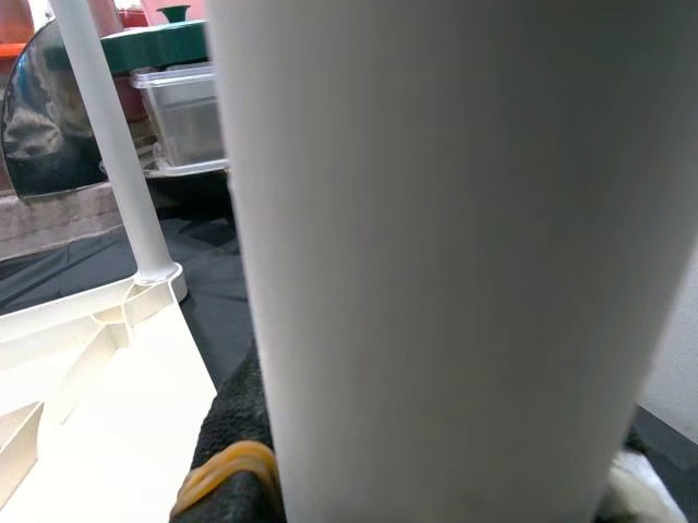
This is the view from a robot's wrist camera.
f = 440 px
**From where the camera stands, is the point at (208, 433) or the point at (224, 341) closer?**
the point at (208, 433)

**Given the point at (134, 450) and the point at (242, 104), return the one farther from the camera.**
the point at (134, 450)

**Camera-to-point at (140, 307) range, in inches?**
18.2 inches

